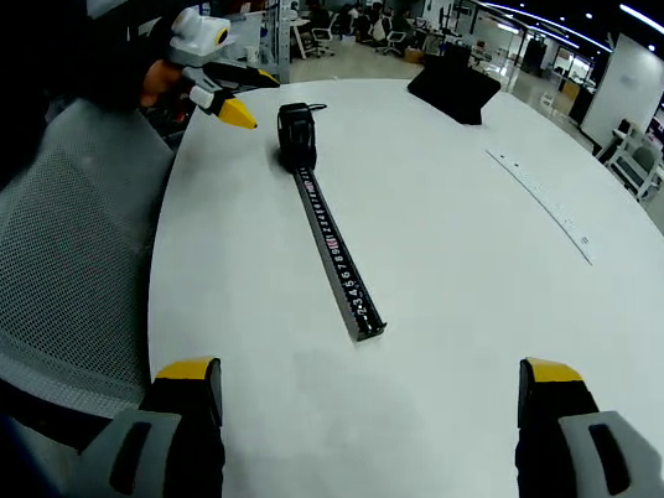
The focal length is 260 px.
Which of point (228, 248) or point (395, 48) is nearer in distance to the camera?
point (228, 248)

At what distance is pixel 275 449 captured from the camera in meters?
0.160

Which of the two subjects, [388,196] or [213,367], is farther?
[388,196]

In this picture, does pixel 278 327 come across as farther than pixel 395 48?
No

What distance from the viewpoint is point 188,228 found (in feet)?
0.975

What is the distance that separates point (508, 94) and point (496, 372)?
1.082m

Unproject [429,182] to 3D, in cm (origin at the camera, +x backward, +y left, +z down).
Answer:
(-35.0, -13.8, -9.5)

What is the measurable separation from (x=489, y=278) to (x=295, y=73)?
3597 mm

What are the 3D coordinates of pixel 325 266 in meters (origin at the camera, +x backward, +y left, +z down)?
(-0.261, 0.007, 0.018)

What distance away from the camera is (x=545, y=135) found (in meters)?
0.529

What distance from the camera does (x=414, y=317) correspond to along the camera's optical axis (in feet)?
0.752

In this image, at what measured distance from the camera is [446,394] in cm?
18.4

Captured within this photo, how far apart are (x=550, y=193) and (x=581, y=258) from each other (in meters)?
0.151

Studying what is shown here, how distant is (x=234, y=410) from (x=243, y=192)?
10.34 inches

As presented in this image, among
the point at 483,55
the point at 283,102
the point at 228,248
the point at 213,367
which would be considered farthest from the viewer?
the point at 483,55

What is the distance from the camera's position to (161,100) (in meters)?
0.270

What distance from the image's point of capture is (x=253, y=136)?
42.9cm

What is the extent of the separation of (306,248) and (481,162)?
346 millimetres

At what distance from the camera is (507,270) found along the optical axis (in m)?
0.258

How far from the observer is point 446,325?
0.223 meters

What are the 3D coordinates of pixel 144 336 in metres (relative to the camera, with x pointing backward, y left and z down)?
(-0.220, 0.206, 0.095)

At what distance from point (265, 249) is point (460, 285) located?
20.9cm

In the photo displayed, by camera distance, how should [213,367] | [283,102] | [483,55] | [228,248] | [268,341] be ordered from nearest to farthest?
[213,367], [268,341], [228,248], [283,102], [483,55]
